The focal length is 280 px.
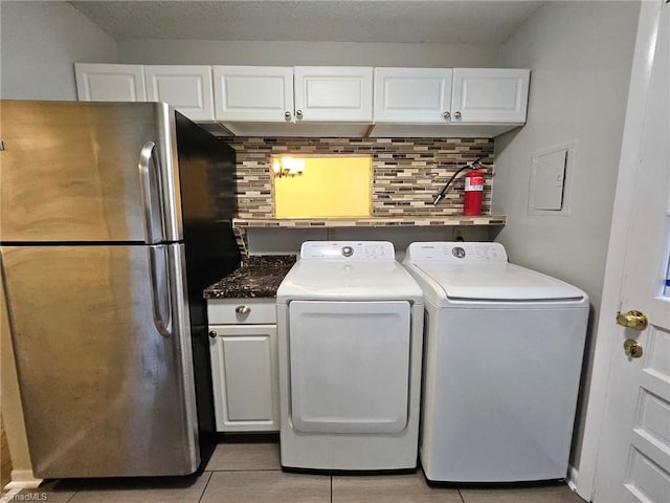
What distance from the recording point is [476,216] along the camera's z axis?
1.86 metres

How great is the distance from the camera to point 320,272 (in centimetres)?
150

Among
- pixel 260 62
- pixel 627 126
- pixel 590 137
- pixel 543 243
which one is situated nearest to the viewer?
pixel 627 126

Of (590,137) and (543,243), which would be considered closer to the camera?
(590,137)

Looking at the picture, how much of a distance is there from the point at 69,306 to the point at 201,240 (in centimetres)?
57

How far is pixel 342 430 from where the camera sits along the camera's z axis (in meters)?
1.31

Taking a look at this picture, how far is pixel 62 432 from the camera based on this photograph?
1.27 metres

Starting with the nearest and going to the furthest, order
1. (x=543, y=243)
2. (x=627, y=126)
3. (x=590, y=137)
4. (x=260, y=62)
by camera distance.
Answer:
(x=627, y=126) < (x=590, y=137) < (x=543, y=243) < (x=260, y=62)

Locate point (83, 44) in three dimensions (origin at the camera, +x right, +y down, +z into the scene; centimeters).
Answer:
(-141, -116, 158)

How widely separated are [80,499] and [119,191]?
4.65 ft

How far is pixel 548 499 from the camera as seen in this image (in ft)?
4.15

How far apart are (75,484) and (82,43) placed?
229 centimetres

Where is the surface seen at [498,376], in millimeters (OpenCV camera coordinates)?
(693, 529, 1195)

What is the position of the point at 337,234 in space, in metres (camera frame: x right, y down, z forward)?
(0.02, -0.12, 2.02)

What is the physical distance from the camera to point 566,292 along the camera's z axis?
1165 mm

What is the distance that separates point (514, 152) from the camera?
68.6 inches

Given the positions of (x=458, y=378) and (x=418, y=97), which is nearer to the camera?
(x=458, y=378)

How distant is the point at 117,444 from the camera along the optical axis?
1279 millimetres

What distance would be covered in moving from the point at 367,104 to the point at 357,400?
1.53m

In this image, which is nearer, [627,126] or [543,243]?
[627,126]

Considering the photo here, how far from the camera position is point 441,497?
1.28m

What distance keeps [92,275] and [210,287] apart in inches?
18.3

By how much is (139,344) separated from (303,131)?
4.83ft
